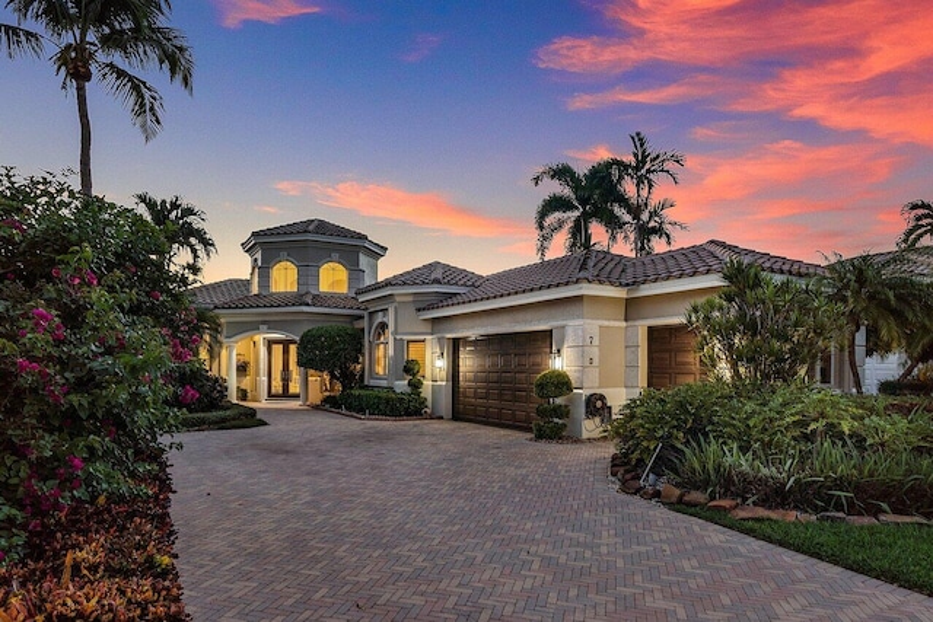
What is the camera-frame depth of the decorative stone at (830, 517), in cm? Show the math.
Edges: (815, 515), (846, 517)
True size across the view ≈ 37.8 cm
Size in the image = √((846 − 815)² + (517 − 515)²) = 31 px
Focal length ≈ 530 px
Distance from the camera = focal length × true size / size in the image = 530 × 37.8 / 31 = 646.3 cm
